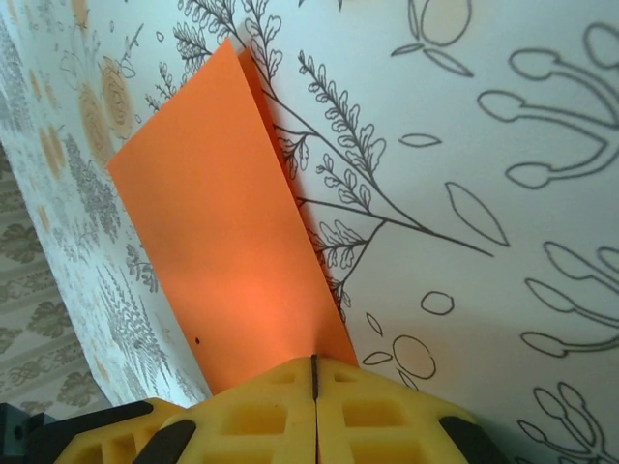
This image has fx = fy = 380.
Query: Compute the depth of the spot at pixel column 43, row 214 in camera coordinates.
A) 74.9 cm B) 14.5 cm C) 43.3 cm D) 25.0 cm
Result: C)
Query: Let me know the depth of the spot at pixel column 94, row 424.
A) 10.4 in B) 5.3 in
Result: B)
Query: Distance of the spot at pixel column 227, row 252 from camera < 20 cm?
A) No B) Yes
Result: B)
